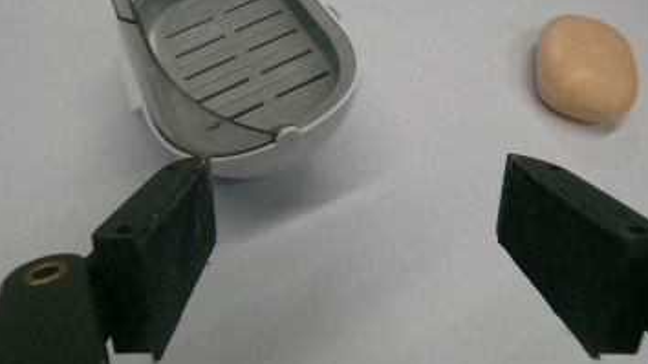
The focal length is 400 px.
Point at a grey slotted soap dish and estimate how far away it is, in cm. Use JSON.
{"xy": [233, 64], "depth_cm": 18.3}
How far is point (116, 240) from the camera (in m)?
0.065
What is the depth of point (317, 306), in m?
0.153
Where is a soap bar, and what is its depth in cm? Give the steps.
Position in the image: (588, 68)
Opposite edges: (535, 69), (636, 69)
Span in the image = 636 - 535 = 101 px
Physical span ~ 5.9 cm
Distance = focal length * physical span / span in the image = 400 * 5.9 / 101 = 23.4 cm
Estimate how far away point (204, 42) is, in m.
0.193
